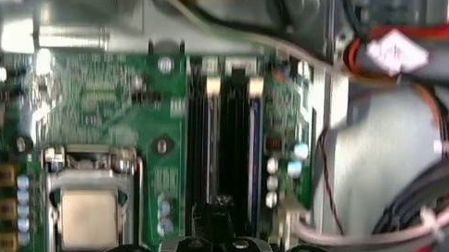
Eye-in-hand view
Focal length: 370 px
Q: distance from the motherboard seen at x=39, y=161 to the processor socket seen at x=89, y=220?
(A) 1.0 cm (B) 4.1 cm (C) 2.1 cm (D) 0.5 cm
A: (B) 4.1 cm
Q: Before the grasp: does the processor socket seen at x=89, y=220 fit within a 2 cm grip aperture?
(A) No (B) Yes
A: (A) No
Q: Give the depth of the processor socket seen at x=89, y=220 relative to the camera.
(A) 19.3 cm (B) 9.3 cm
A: (A) 19.3 cm
